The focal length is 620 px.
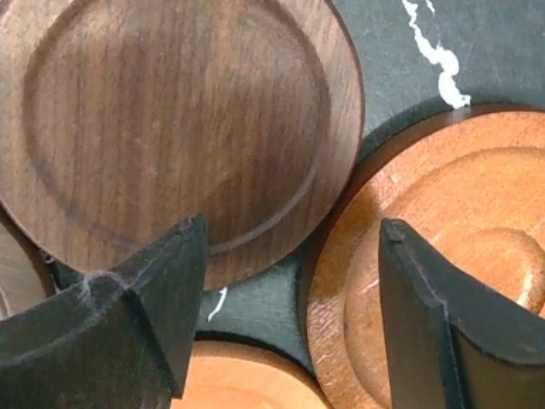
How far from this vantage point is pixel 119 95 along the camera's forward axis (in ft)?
0.462

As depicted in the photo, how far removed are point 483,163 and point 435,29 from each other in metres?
0.038

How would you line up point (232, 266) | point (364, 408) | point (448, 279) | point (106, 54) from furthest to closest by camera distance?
point (364, 408)
point (232, 266)
point (106, 54)
point (448, 279)

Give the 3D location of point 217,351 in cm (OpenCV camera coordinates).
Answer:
(-1.4, 3.9, 17.0)

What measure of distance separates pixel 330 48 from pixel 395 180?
0.126 ft

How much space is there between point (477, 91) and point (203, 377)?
107 millimetres

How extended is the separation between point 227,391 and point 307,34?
98 mm

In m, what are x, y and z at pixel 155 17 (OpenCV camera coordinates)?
(-0.026, -0.041, 0.135)

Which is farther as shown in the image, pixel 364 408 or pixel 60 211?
pixel 364 408

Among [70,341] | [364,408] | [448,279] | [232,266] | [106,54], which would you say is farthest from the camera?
[364,408]

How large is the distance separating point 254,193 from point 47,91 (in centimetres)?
5.3

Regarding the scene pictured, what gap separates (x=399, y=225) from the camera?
0.135 metres

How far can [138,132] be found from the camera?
0.145 m

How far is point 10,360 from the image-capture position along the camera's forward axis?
64mm

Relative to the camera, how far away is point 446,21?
0.154 metres

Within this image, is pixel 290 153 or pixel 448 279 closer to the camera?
pixel 448 279

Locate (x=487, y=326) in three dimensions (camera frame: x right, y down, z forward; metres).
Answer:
(0.028, 0.016, 0.080)

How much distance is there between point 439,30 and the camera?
15.4cm

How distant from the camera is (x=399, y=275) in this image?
109 mm

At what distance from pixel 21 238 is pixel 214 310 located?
0.172 ft

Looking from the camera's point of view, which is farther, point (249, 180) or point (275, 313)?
point (275, 313)

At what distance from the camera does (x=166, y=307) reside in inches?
4.48

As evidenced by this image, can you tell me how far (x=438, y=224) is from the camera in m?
0.165
